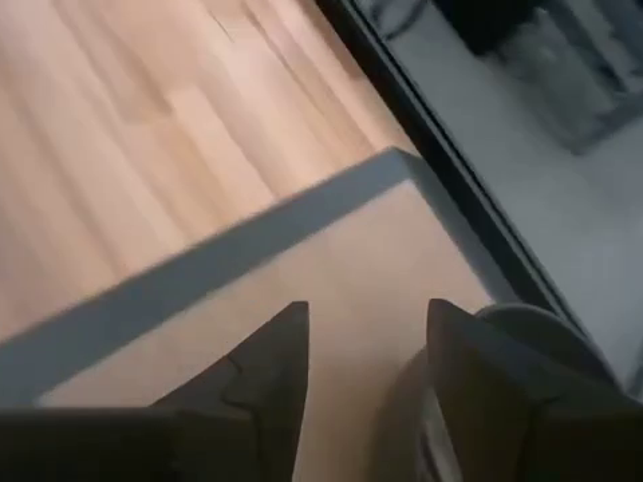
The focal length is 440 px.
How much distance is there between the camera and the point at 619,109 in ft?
7.378

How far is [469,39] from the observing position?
2144 millimetres

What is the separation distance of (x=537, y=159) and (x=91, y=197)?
223.0 centimetres

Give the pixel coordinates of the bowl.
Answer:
[536,339]

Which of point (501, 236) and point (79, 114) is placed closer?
point (79, 114)

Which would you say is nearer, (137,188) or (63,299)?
(63,299)

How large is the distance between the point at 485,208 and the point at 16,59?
28.9 centimetres

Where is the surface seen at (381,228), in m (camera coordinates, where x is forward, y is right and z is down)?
(0.279, 0.038, -0.008)

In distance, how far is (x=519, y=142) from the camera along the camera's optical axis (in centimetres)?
204.8

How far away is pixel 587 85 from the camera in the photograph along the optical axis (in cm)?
251.7

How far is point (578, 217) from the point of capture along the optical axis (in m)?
2.065

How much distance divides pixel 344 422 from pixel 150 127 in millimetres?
180

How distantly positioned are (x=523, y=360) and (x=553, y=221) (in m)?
2.148

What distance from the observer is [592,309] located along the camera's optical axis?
185.3 cm

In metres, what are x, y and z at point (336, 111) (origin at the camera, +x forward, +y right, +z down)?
(0.301, 0.011, -0.089)

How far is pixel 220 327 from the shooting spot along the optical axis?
0.205 meters

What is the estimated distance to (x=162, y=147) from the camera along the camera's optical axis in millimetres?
226

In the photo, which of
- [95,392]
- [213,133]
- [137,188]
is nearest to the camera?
[95,392]
